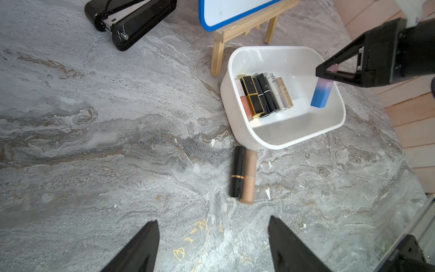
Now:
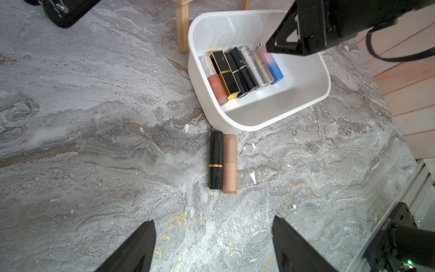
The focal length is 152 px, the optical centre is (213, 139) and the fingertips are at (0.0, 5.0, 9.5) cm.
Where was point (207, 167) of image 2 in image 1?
[229, 179]
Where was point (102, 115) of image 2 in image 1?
[145, 125]
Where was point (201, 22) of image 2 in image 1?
[240, 53]
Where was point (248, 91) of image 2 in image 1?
[270, 113]
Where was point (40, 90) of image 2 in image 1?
[100, 100]
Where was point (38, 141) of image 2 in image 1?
[94, 143]
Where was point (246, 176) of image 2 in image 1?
[262, 192]
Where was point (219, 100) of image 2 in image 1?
[248, 118]
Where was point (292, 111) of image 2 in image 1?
[311, 135]
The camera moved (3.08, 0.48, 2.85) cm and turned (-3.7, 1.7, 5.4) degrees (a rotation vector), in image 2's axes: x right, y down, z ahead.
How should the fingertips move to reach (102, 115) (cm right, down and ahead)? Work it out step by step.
Same point in image 1: (145, 125)
Lens distortion: small
Corrected for the turn = (145, 125) rotated by (3.7, -1.7, -5.4) degrees = (138, 122)
Parallax in x = 138 - 102 = 36 px
Pixels from centre = 138 - 213 = -75 px
Depth = (focal length * move right - pixels from centre * move ahead) / parallax = (152 * 3.08 - (-75) * 2.85) / 36 = (468.16 - (-213.75)) / 36 = 681.91 / 36 = 18.9 cm
Right of the camera ≈ -13.7 cm
Down from the camera ≈ -2.7 cm
Offset = (right, down, depth) - fingertips = (-13.7, -2.7, 18.9) - (0.0, 5.0, 9.5) = (-13.7, -7.7, 9.4) cm
Between the fingers? no
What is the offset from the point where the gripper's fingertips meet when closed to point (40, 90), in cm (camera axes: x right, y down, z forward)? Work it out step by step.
Same point in image 1: (100, 100)
Lens distortion: small
Corrected for the turn = (100, 100) rotated by (3.7, -1.7, -5.4) degrees = (87, 100)
Parallax in x = 87 - 40 = 47 px
Pixels from centre = 87 - 213 = -126 px
Depth = (focal length * move right - pixels from centre * move ahead) / parallax = (152 * 3.08 - (-126) * 2.85) / 47 = (468.16 - (-359.1)) / 47 = 827.26 / 47 = 17.6 cm
Right of the camera ≈ -20.0 cm
Down from the camera ≈ -5.4 cm
Offset = (right, down, depth) - fingertips = (-20.0, -5.4, 17.6) - (0.0, 5.0, 9.5) = (-20.0, -10.4, 8.1) cm
Between the fingers? no
